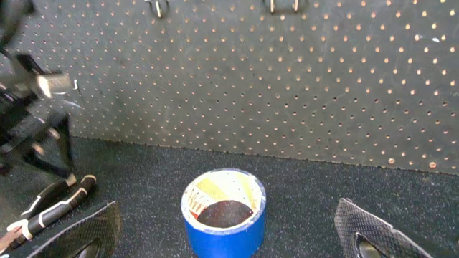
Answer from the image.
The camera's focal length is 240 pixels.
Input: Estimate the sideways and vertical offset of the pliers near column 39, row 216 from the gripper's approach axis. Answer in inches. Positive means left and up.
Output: [9.1, -5.9]
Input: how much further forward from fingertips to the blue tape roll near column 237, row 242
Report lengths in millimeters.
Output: 70
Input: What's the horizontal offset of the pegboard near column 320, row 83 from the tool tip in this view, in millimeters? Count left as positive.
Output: -120
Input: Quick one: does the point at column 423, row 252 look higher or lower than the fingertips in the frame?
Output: lower
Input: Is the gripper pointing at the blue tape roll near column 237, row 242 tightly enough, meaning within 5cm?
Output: no
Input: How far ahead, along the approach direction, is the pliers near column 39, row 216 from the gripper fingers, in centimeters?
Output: 12.3
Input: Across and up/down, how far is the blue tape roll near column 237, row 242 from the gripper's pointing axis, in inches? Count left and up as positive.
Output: [-0.3, -4.7]
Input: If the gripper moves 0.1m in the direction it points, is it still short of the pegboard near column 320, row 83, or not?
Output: yes
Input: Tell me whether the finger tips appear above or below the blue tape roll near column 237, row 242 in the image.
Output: above
